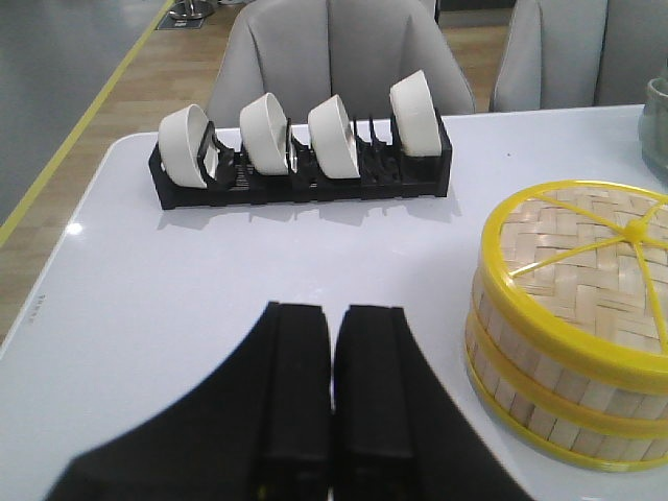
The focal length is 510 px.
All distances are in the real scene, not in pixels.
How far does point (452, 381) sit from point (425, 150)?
1.016ft

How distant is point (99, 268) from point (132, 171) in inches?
8.35

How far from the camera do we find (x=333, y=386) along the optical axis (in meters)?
0.09

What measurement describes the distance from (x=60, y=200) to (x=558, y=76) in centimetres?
190.1

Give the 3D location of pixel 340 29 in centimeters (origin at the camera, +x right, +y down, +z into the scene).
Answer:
(1.1, -36.9, 96.0)

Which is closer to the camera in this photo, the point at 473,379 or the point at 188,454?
the point at 188,454

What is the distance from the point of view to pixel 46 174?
2.25 metres

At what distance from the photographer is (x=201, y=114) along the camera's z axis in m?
0.73

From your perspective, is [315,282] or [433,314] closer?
[433,314]

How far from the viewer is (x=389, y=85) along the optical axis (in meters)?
0.97

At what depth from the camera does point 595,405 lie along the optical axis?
37.6 centimetres

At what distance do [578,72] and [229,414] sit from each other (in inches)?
43.13

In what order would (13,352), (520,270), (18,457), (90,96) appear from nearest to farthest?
(520,270)
(18,457)
(13,352)
(90,96)

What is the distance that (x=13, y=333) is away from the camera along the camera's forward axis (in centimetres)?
56.2

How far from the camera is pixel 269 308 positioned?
112mm

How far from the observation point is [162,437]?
0.07 meters

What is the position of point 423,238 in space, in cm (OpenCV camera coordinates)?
(11.3, 1.4, 65.3)

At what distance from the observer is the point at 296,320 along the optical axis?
10.5 cm

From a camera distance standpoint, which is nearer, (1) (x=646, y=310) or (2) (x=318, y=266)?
(1) (x=646, y=310)

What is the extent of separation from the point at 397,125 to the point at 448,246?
0.18 meters

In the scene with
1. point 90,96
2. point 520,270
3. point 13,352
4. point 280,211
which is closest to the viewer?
point 520,270

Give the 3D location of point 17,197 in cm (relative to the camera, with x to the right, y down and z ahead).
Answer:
(-128.4, -12.0, 208.6)

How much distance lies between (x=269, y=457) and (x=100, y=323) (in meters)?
0.56
